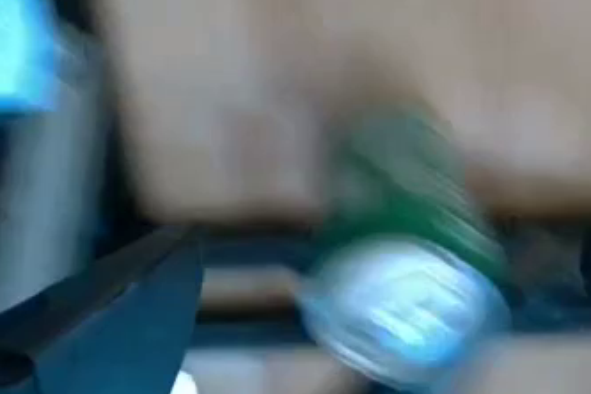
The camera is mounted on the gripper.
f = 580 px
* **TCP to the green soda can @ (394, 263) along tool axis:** 6.0 cm
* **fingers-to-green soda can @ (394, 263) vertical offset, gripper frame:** down 4.1 cm
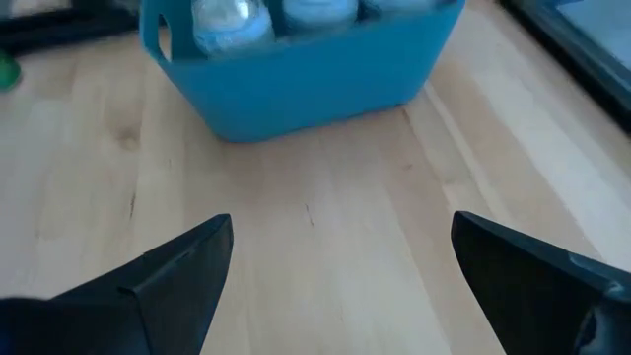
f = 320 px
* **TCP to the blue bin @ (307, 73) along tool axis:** 17.9 cm
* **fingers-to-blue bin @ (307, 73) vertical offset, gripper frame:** up 4.4 cm
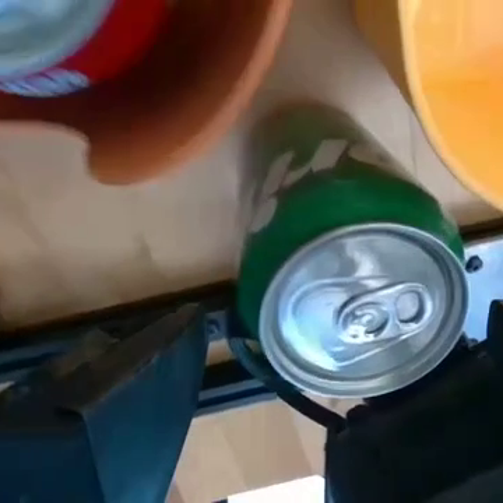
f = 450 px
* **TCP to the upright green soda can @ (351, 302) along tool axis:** 0.9 cm
